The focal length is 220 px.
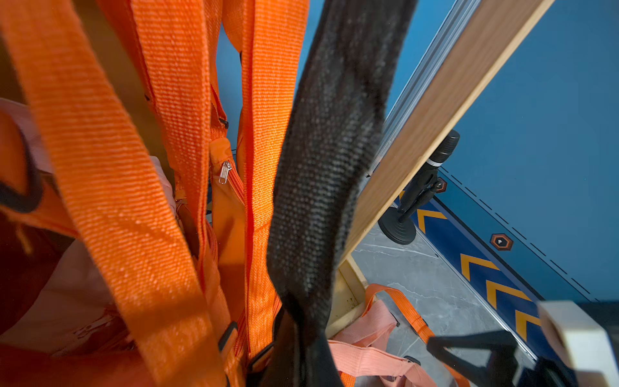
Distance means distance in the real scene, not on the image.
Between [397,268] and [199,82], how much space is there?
58.8cm

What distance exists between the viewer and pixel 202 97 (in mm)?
83

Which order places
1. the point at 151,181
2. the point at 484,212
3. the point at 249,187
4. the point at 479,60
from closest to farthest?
1. the point at 151,181
2. the point at 249,187
3. the point at 479,60
4. the point at 484,212

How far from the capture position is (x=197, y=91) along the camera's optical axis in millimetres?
82

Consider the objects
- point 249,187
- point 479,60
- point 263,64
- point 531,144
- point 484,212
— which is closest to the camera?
point 263,64

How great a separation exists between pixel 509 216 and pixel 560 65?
12.15 inches

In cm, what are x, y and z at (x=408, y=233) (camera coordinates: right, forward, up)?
(30.4, 62.1, -11.6)

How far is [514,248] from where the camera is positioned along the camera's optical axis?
54.3 cm

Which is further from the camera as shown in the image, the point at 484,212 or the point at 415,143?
the point at 484,212

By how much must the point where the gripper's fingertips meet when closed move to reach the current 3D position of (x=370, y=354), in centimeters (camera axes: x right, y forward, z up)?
(10.6, 24.5, -19.1)

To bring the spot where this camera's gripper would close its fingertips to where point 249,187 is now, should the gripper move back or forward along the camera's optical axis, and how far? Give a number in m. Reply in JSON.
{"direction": "forward", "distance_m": 0.038}

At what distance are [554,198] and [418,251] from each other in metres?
0.297

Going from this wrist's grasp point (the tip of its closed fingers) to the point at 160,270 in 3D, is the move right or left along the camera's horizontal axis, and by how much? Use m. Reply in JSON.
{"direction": "left", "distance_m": 0.052}

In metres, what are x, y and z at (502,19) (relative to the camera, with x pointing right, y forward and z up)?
(0.173, 0.188, 0.139)

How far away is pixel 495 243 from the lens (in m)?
0.571

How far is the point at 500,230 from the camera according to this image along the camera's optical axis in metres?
0.557

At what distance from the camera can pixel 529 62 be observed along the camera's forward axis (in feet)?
1.482

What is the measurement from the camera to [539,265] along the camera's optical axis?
51.1 centimetres

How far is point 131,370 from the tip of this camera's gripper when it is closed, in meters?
0.159

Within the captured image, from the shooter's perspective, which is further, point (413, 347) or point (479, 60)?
point (413, 347)

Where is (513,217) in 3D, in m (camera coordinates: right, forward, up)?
(0.516, 0.529, -0.063)

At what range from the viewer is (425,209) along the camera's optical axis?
70.0 cm

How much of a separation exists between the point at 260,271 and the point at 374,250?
456 millimetres

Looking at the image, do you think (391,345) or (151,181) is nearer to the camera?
(151,181)

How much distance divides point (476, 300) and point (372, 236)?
0.974ft

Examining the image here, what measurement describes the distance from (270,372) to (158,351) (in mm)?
56

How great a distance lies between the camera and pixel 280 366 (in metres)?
0.061
